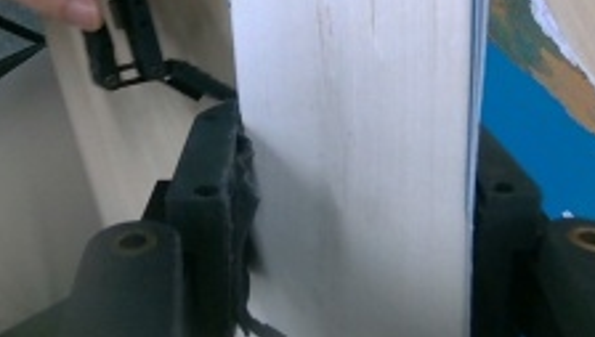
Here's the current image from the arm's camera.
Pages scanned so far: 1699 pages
What's the depth of the spot at pixel (x=529, y=279) in this frame? No need to be exact.
8 cm
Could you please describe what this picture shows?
A dark gripper is closed around a thick, pale object that looks like the page edges of a book, with a bright blue area to the right and part of a hand at the top left.
Going by depth from the camera, is the thick book at (x=357, y=62) the nearer one relative to the spot at pixel (x=128, y=144)?
yep
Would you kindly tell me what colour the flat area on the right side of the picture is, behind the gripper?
It is mostly bright blue.
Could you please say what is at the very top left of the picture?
It is part of a person's hand.
what's the real distance the spot at pixel (x=529, y=279) to the thick book at (x=357, y=62)
No need to be exact.
4 cm
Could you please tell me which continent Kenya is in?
Kenya is in Africa.
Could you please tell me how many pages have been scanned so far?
So far, 1699 pages have been scanned.
Distance from camera: which is greater, the spot at pixel (x=128, y=17) or the spot at pixel (x=471, y=266)?
the spot at pixel (x=128, y=17)
